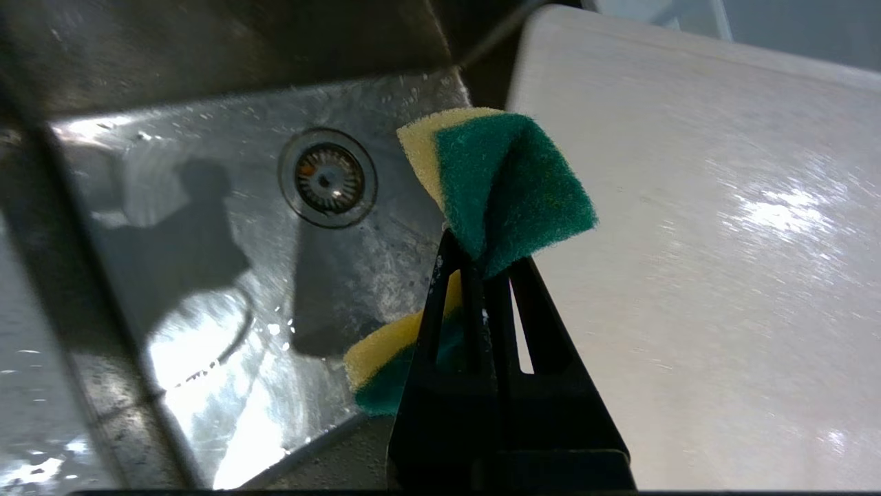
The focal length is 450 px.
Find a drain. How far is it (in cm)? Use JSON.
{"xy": [325, 167], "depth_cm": 52.4}
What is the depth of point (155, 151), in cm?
43.1
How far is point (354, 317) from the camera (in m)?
0.519
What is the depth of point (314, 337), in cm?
49.1
